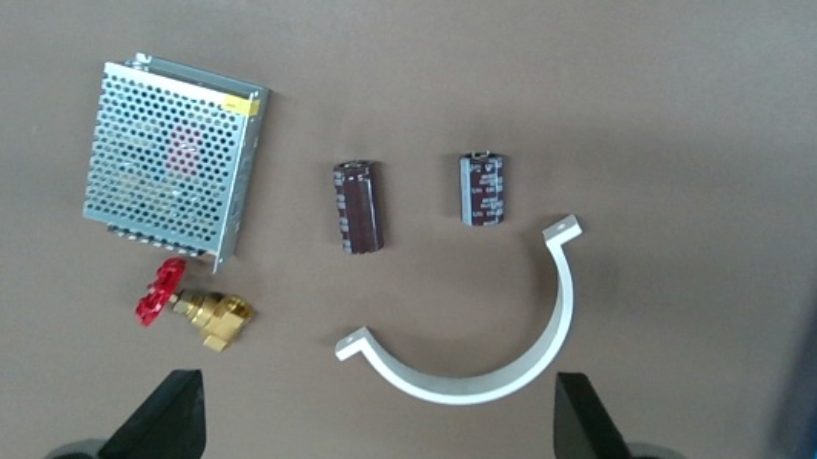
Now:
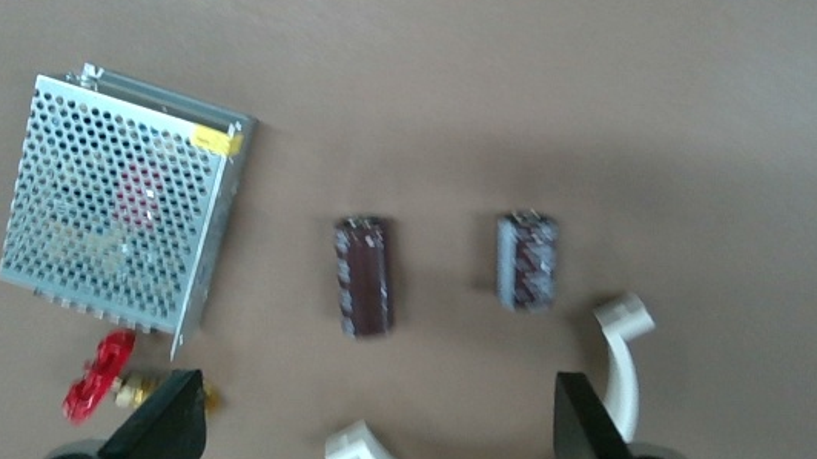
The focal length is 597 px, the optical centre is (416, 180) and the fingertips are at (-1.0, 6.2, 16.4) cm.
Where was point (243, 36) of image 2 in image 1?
[256, 25]
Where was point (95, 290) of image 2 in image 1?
[155, 223]
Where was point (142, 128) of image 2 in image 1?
[184, 98]
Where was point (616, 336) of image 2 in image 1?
[556, 247]
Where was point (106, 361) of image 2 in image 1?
[166, 277]
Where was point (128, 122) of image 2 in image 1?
[174, 94]
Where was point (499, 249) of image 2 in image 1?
[462, 182]
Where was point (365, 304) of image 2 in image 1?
[358, 227]
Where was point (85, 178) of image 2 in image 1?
[144, 138]
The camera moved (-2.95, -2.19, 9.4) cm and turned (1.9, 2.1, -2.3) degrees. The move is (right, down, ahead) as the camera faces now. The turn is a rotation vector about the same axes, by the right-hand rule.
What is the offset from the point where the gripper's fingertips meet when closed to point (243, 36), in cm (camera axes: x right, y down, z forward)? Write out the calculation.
In image 1: (256, 25)
Lens distortion: small
With the camera's turn undone = (256, 25) rotated by (-1.9, -2.1, 2.3) degrees = (240, 38)
Disparity in x = 240 - 243 = -3 px, too small to triangulate
Estimated depth: about 31.8 cm
Right of the camera = (x - centre x) * depth / focal length = (243 - 416) * 31.8 / 597 = -9.2 cm
Down from the camera = (y - centre y) * depth / focal length = (36 - 180) * 31.8 / 597 = -7.7 cm
Offset = (right, down, depth) - fingertips = (-9.2, -7.7, 31.8) - (-1.0, 6.2, 16.4) = (-8.2, -13.9, 15.4) cm
Would the fingertips close on that exact spot? no
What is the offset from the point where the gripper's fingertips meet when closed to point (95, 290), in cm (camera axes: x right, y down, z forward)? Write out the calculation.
In image 1: (155, 223)
Lens distortion: small
With the camera's turn undone = (155, 223) rotated by (-1.9, -2.1, 2.3) degrees = (126, 233)
Disparity in y = 233 - 290 = -57 px
Pixels from centre = 233 - 180 = 53 px
Depth = (focal length * move down - pixels from centre * move ahead) / disparity = (597 * (-2.19) - 53 * 9.4) / (-57) = (-1307.43 - 498.2) / (-57) = -1805.63 / (-57) = 31.7 cm
Right of the camera: about -17.1 cm
Down from the camera: about 6.0 cm
Offset = (right, down, depth) - fingertips = (-17.1, 6.0, 31.7) - (-1.0, 6.2, 16.4) = (-16.1, -0.2, 15.3) cm
Would the fingertips close on that exact spot? no
